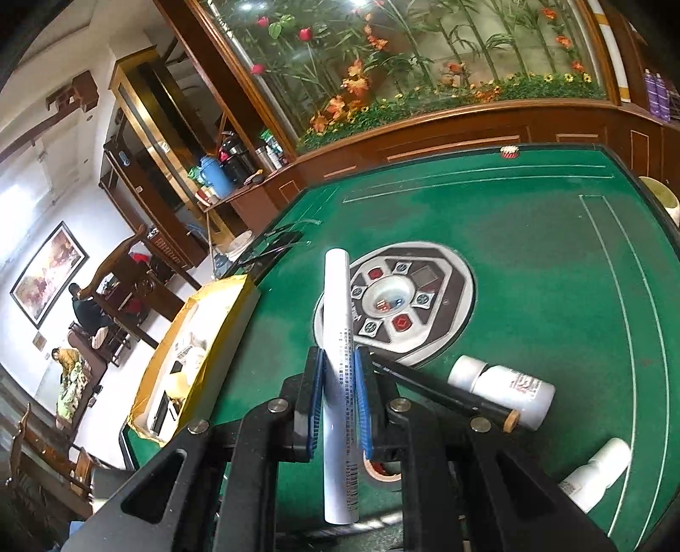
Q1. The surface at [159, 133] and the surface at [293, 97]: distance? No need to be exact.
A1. about 1296 mm

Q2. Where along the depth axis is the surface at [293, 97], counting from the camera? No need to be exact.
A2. about 1170 mm

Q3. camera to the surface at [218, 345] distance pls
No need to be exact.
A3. about 313 mm

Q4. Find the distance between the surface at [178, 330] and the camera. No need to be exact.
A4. about 435 mm

